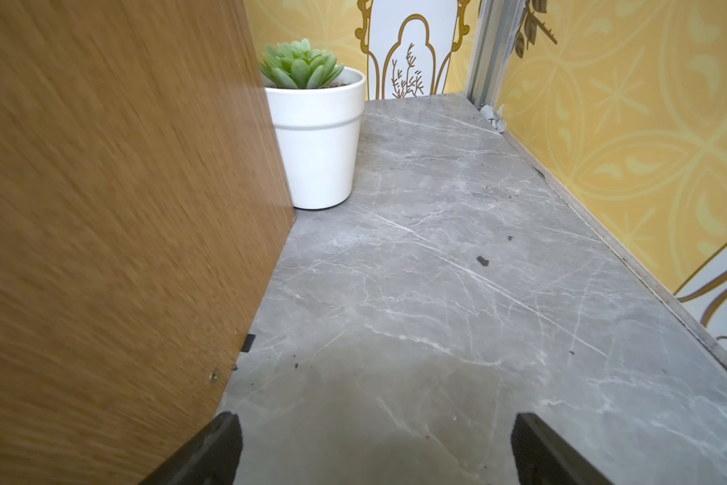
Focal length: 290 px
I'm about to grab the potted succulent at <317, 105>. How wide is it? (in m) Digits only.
0.065
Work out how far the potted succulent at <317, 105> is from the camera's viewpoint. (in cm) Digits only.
19.4
